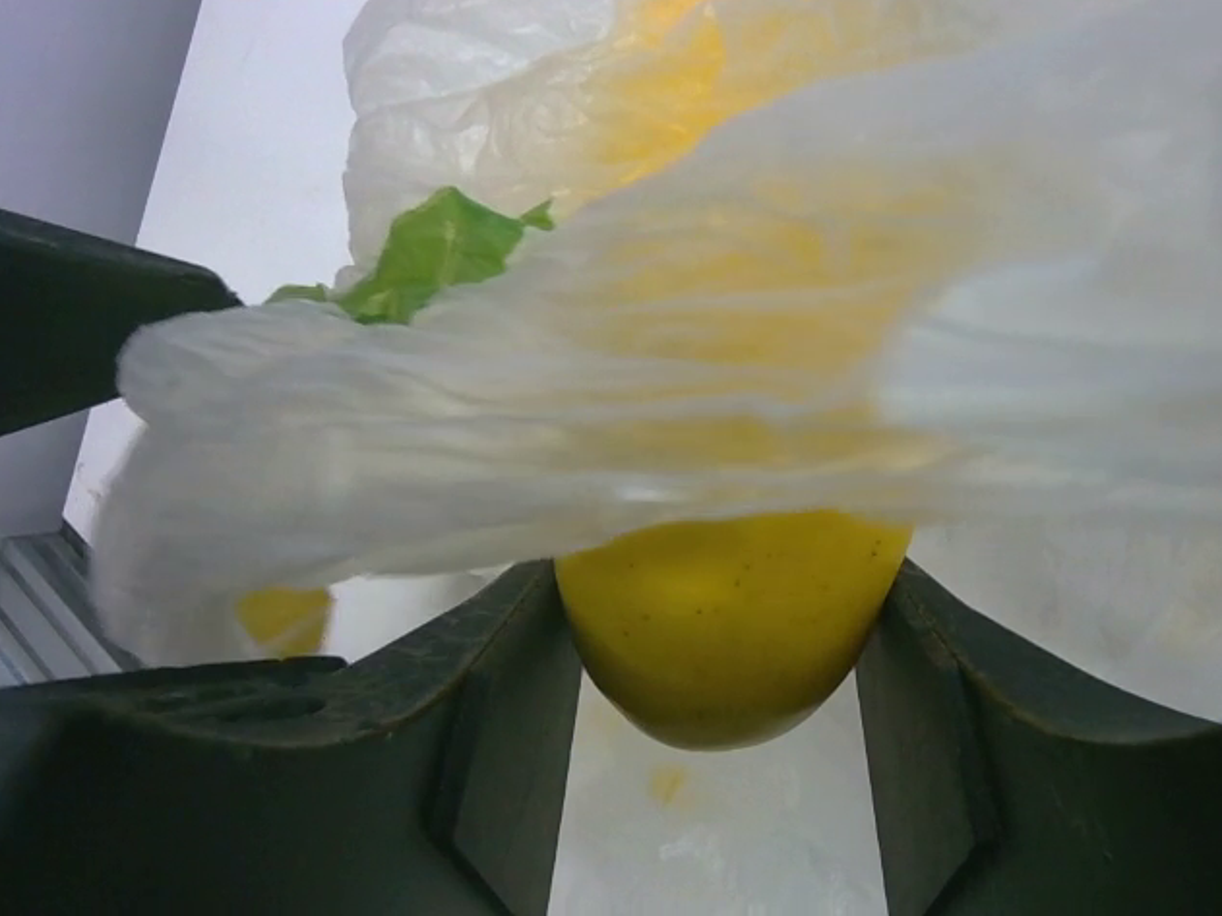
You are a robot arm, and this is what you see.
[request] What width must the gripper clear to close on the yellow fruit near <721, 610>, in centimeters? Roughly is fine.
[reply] 4cm.
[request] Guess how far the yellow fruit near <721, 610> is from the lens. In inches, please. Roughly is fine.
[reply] 4in.
